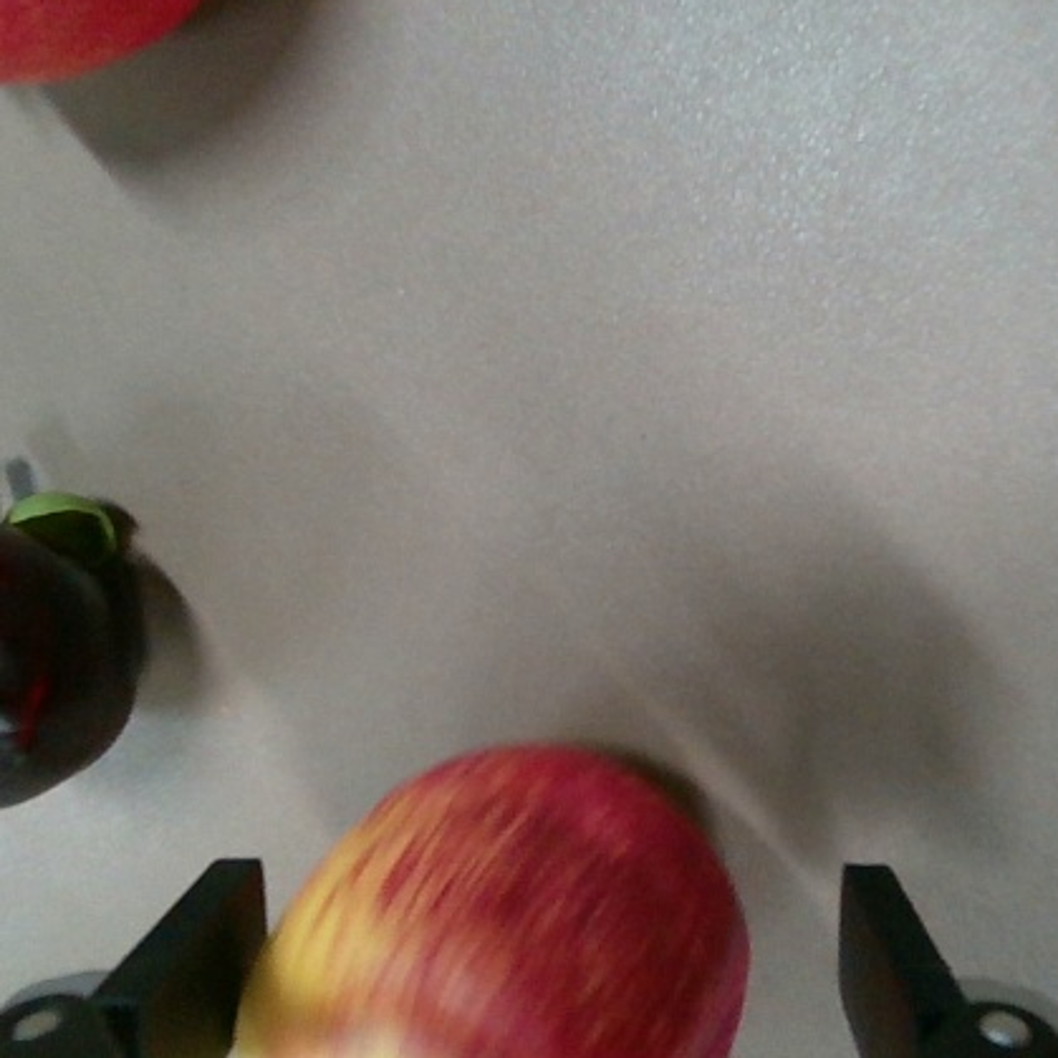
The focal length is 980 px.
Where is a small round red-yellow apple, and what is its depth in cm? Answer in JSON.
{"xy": [508, 963], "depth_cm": 11.6}
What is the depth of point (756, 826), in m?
0.167
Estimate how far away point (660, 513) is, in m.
0.164
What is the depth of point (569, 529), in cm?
17.0
